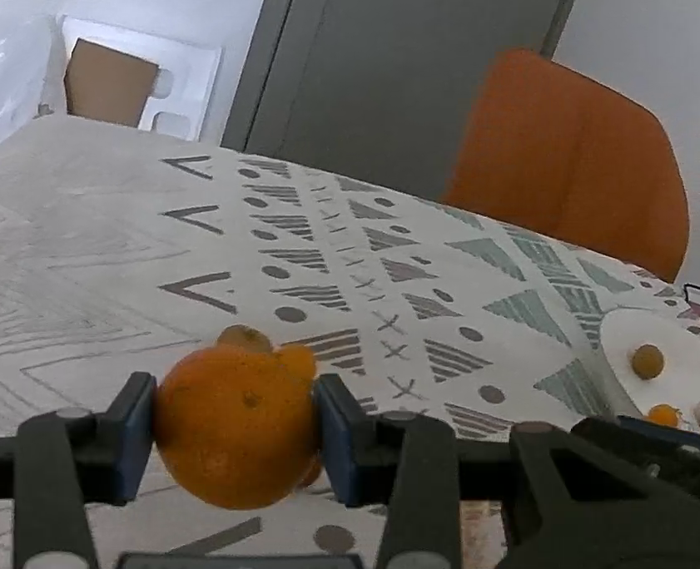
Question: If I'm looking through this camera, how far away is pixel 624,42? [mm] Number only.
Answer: 1478

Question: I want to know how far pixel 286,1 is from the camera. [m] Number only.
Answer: 1.563

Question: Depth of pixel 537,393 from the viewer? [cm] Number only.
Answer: 39.1

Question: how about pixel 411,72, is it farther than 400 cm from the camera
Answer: No.

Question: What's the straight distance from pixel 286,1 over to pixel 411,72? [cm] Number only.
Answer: 42.3

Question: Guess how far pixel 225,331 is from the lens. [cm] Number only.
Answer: 30.4

